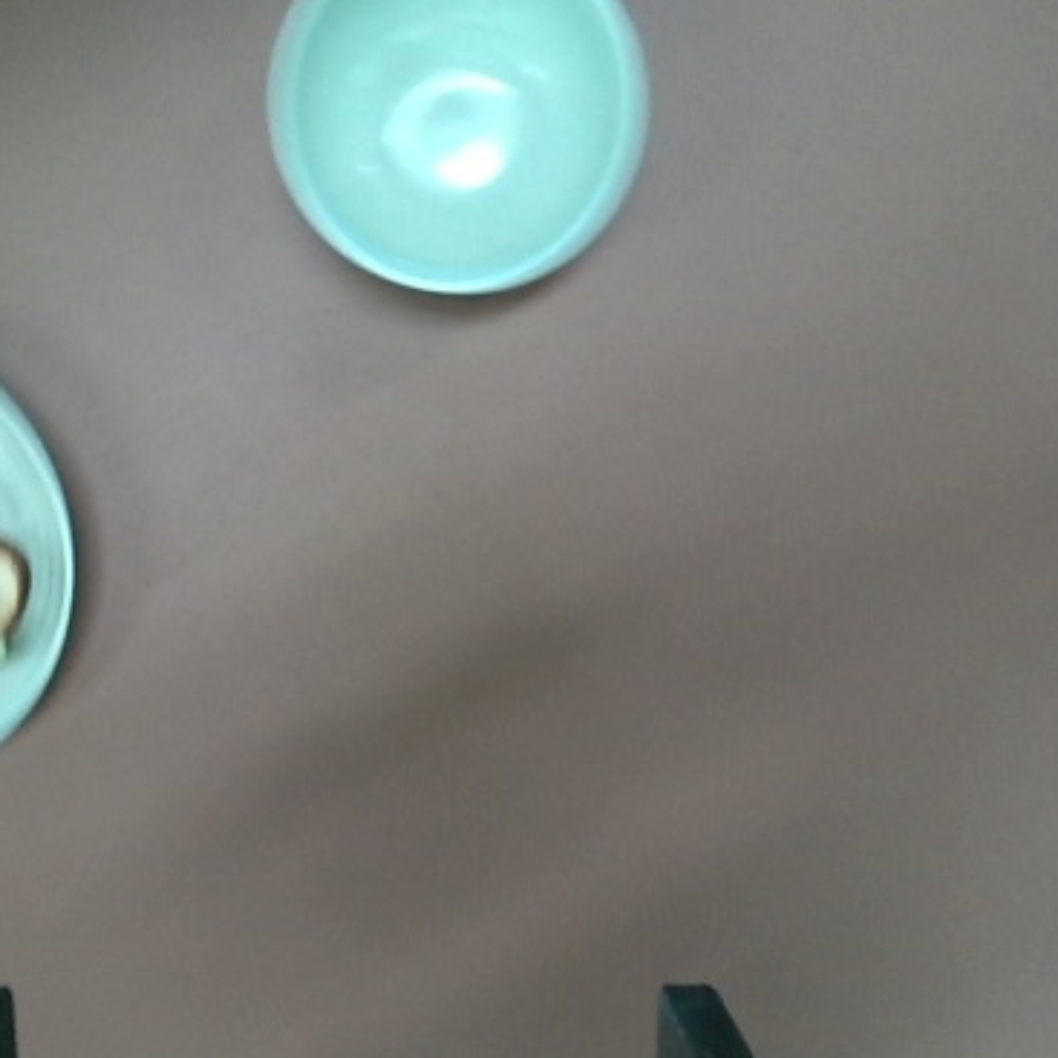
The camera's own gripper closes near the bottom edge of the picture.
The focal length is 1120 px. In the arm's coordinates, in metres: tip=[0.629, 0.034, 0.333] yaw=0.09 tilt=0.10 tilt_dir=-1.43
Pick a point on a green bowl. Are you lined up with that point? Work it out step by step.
Green bowl: at (454, 87)
Where the gripper would land: (383, 589)
Error right in the image ≈ 0.034 m
Error up in the image ≈ 0.208 m
Image right, in the arm's axes = (cos(yaw), sin(yaw)) = (cos(0.09), sin(0.09)) = (0.996, 0.090)
Image up, in the arm's axes = (-sin(yaw), cos(yaw)) = (-0.090, 0.996)
Move = error right * image right + error up * image up = 0.034 * (0.996, 0.090) + 0.208 * (-0.090, 0.996) = (0.015, 0.210) m
Goal = tip + move = (0.629, 0.034) + (0.015, 0.210) = (0.644, 0.244) m
Distance to move = sqrt(0.015^2 + 0.210^2) = 0.211 m
Lined up (within 0.02 m)? 0.211 >= 0.02, so no
